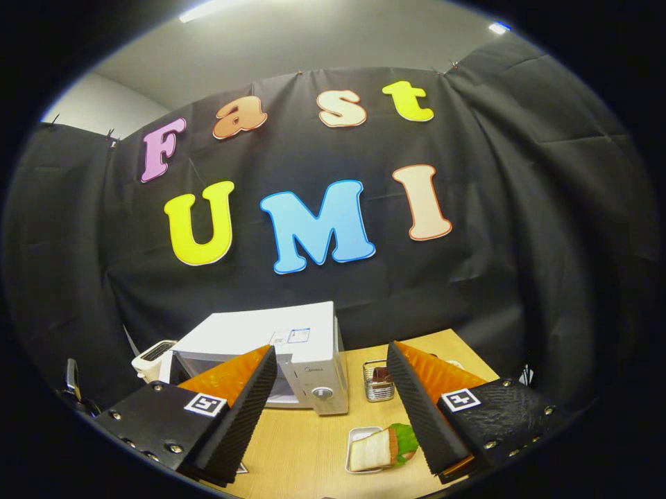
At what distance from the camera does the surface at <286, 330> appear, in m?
It's 0.480 metres away.
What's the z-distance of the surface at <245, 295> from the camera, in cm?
It's 71.5 centimetres away.
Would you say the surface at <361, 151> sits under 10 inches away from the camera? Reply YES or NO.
NO
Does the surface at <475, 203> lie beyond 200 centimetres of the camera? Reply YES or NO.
NO
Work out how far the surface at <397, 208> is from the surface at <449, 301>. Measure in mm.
424 millimetres
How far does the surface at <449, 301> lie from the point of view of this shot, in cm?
Estimated at 70.6 centimetres.
